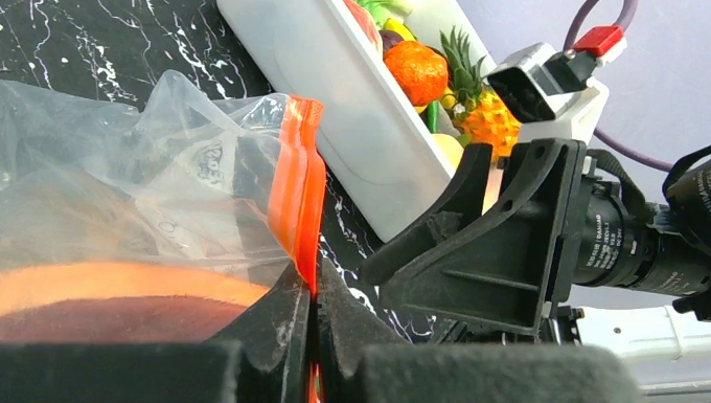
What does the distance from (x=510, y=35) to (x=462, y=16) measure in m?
0.122

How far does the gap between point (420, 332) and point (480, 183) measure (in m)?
0.318

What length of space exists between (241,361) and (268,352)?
34 millimetres

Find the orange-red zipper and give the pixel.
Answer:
(302,177)

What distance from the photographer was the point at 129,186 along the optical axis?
31.5 centimetres

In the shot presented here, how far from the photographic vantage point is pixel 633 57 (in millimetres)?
673

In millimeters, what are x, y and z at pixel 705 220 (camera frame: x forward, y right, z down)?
(242, 177, 10)

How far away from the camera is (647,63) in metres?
0.667

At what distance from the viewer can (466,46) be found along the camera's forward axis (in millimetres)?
648

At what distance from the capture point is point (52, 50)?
34.8 cm

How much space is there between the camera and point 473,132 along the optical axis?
0.618 metres

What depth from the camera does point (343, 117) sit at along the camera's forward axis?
483mm

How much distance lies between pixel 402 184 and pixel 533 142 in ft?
0.829

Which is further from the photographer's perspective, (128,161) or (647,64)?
(647,64)

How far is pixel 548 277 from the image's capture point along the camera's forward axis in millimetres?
235

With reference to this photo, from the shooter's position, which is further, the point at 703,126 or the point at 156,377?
the point at 703,126

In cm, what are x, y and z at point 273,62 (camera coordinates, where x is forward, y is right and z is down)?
(49.6, -9.1, -15.4)

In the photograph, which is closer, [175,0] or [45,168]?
[45,168]
